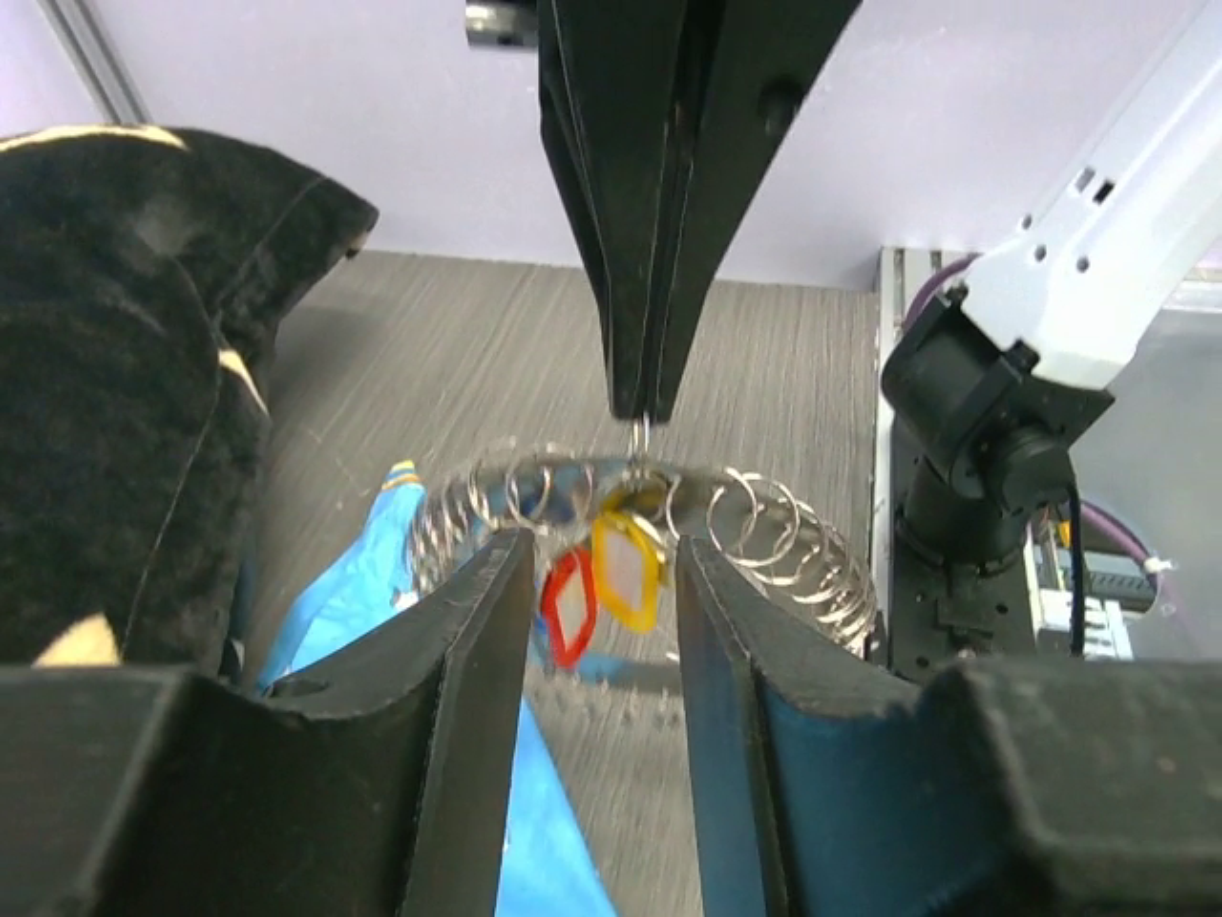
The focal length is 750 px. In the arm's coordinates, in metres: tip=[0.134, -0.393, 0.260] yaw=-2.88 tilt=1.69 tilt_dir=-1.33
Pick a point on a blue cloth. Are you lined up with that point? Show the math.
Blue cloth: at (548, 877)
Spot straight below the gripper: (656, 911)
Offset right in the picture ≈ -0.044 m
Offset up in the picture ≈ 0.009 m
Picture right, in the arm's axes = (cos(yaw), sin(yaw)) = (cos(-2.88), sin(-2.88)) = (-0.966, -0.259)
Picture up, in the arm's axes = (-sin(yaw), cos(yaw)) = (0.259, -0.966)
Move = offset right · picture right + offset up · picture up = -0.044 · (-0.966, -0.259) + 0.009 · (0.259, -0.966) = (0.045, 0.003) m
Target = tip + move = (0.134, -0.393) + (0.045, 0.003) = (0.179, -0.390) m
Distance to move = √(0.045² + 0.003²) = 0.045 m
Lined up (within 0.02 m)? 0.045 ≥ 0.02, so no
